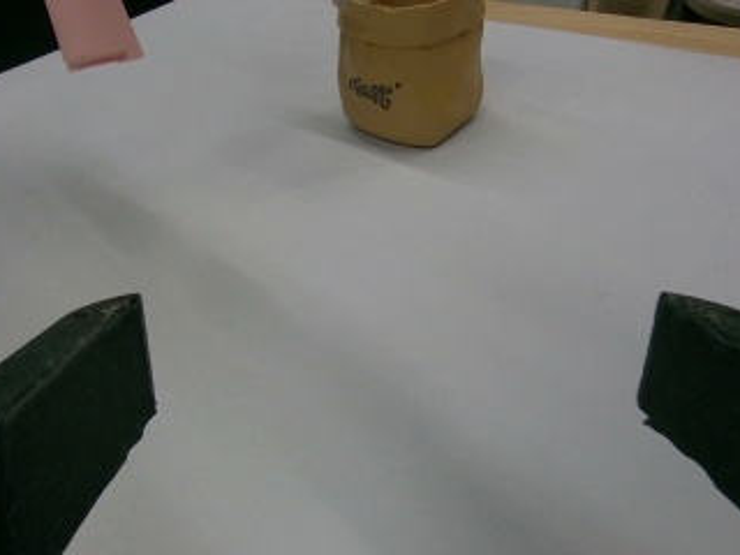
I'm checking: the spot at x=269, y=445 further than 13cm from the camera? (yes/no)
yes

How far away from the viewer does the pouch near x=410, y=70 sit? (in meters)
0.256m

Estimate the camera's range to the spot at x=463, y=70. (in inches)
10.5in

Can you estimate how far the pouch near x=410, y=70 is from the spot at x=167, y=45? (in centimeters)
34.0cm

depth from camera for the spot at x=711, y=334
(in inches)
3.0in

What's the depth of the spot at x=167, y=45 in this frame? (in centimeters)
48.4cm

